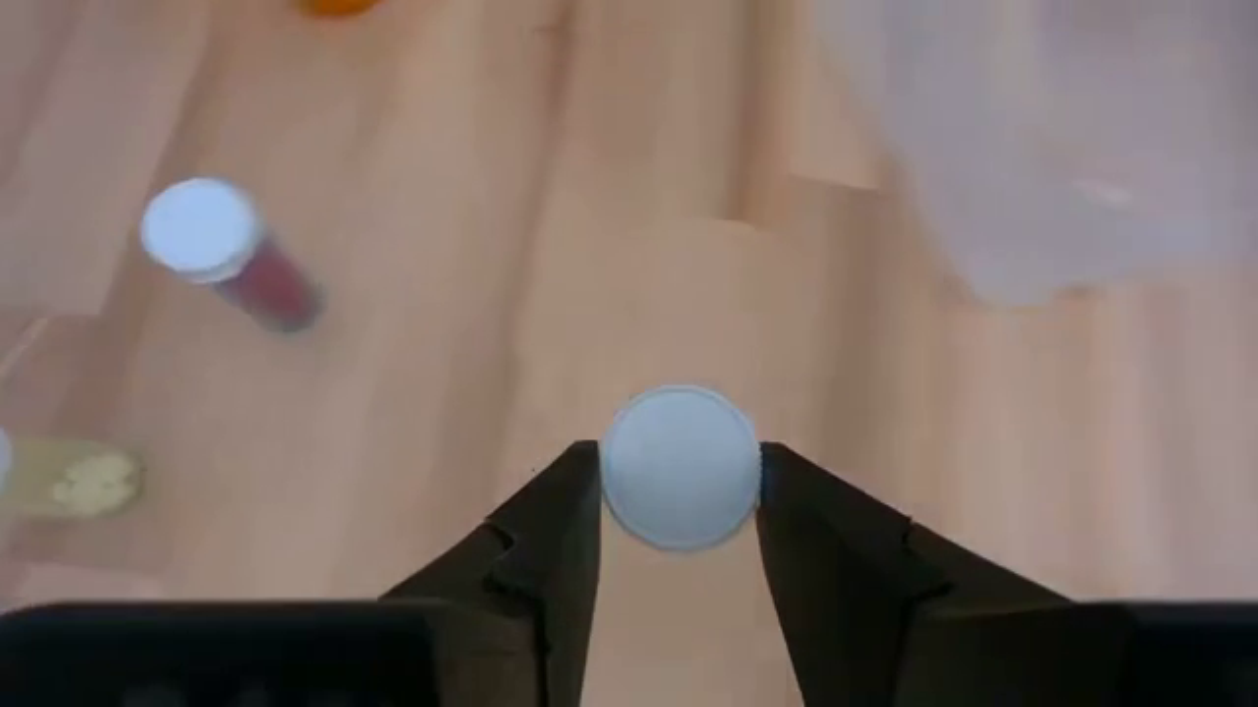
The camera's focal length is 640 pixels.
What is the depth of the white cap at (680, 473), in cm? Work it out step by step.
Real size ≈ 2.6 cm
Edges: (680, 385), (680, 550)
Size in pixels = 550 − 385 = 165 px
Depth = focal length × real size / size in pixels = 640 × 2.6 / 165 = 10.1 cm
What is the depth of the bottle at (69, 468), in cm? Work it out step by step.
Real size ≈ 2.2 cm
Edges: (64, 516), (72, 440)
Size in pixels = √((72 − 64)² + (516 − 440)²) = 76 px
Depth = focal length × real size / size in pixels = 640 × 2.2 / 76 = 18.5 cm
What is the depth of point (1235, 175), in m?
0.289
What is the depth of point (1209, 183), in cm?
28.6
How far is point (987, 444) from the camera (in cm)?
24.2
